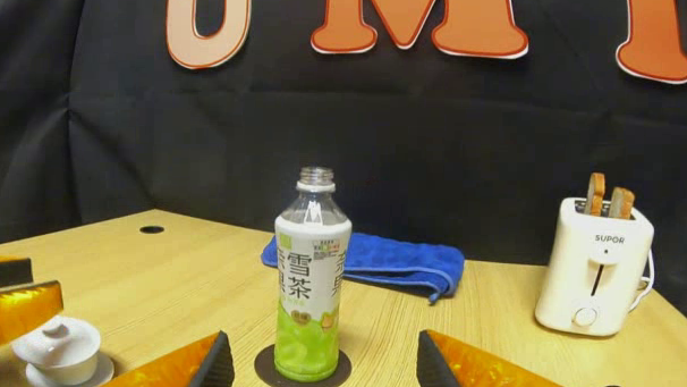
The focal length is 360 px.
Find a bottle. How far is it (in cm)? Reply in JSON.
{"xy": [310, 279], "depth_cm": 25.2}
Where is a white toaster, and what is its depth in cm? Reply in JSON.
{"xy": [594, 268], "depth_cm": 28.8}
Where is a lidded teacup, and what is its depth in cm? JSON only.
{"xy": [60, 347], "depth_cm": 19.7}
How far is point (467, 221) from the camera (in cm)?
53.8
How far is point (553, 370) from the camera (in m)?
0.259
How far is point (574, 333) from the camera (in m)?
0.317
